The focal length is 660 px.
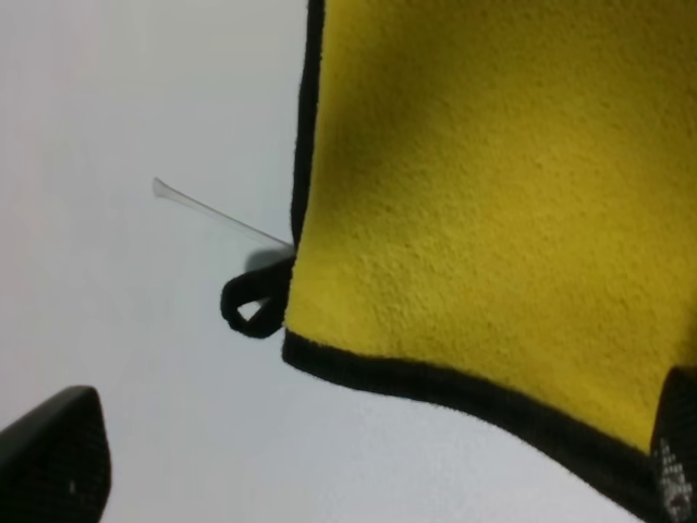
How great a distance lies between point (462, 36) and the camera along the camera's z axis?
0.149 metres

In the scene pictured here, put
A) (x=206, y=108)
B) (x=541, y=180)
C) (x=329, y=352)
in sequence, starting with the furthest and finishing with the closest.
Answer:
(x=206, y=108), (x=329, y=352), (x=541, y=180)

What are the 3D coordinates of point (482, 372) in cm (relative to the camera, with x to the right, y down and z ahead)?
(3.4, 2.9, 16.9)

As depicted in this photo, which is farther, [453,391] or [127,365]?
[127,365]

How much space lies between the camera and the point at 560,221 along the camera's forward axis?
152 mm

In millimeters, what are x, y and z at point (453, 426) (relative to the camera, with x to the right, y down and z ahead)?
(33, 53, 209)

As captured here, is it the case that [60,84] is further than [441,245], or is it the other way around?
[60,84]

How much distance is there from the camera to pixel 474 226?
160 mm

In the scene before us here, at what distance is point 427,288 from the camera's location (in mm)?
168

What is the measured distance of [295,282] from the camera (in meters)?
0.183

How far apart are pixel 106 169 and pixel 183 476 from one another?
14.3 centimetres

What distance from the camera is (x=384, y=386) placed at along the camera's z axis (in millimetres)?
176

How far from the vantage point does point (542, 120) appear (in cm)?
14.8

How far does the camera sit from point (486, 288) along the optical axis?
0.163 meters

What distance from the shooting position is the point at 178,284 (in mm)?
261

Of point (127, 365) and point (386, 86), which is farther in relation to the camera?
point (127, 365)

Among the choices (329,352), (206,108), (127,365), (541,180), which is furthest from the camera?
(127,365)

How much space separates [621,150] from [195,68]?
13.7 centimetres

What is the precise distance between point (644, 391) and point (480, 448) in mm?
69

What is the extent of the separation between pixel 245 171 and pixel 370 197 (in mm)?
69

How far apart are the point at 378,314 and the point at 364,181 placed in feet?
0.114

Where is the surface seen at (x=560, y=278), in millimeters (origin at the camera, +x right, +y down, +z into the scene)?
(50, 5, 155)
